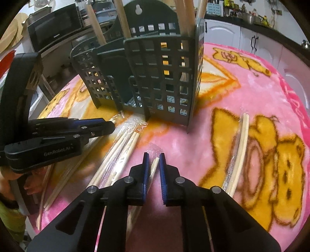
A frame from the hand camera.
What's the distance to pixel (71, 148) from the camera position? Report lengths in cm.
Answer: 8 cm
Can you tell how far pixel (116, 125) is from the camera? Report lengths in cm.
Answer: 17 cm
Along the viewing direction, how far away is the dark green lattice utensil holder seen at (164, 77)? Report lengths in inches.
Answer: 4 in
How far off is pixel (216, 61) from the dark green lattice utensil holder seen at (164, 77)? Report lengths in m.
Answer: 0.27 m
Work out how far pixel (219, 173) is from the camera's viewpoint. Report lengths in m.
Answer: 0.11 m
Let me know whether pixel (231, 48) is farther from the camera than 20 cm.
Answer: Yep
